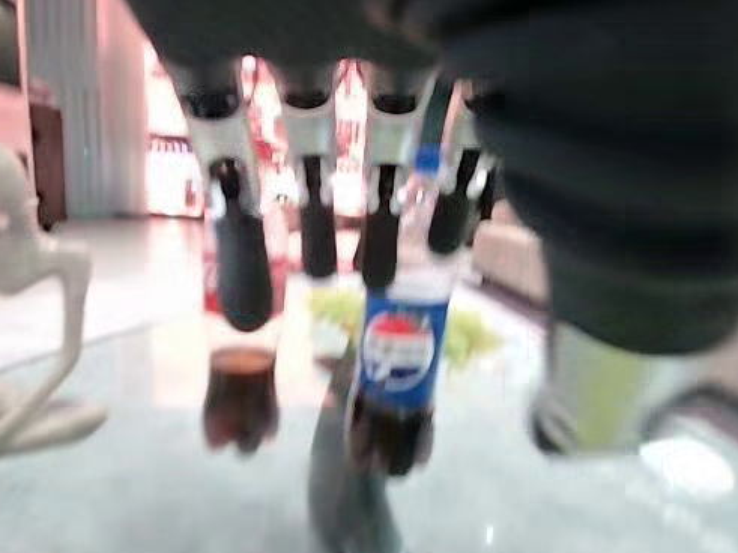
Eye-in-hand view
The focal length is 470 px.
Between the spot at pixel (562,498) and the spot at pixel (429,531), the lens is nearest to the spot at pixel (429,531).
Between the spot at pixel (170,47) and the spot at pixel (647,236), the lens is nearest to the spot at pixel (647,236).
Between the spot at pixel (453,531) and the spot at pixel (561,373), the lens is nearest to the spot at pixel (561,373).
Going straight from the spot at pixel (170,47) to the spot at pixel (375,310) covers twenty-four centimetres.
